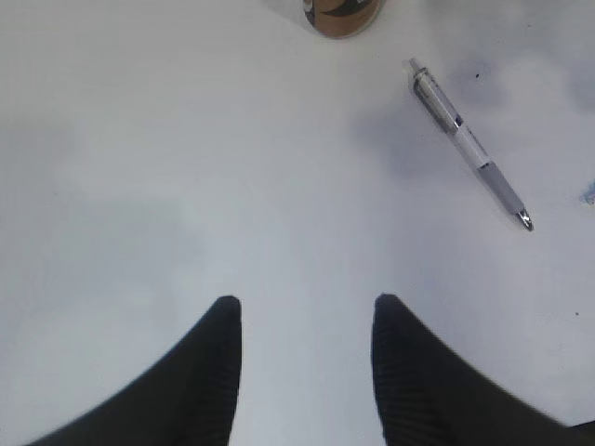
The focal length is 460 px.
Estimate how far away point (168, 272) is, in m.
0.339
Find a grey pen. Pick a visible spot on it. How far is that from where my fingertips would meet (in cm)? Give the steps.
Where the fingertips would meet: pixel (306, 328), depth ≈ 12.0 cm
Grey pen: pixel (469, 143), depth ≈ 32.6 cm
Forward = object depth - fingertip depth = 32.6 - 12.0 = 20.6 cm
Right of the fingertips ≈ 12.0 cm
Down from the fingertips ≈ -7.7 cm
Straight-line distance = √(forward² + right² + down²) = √(20.6² + 12.0² + (-7.7)²) = 25.1 cm
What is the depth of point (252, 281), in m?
0.334
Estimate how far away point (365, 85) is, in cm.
34.6
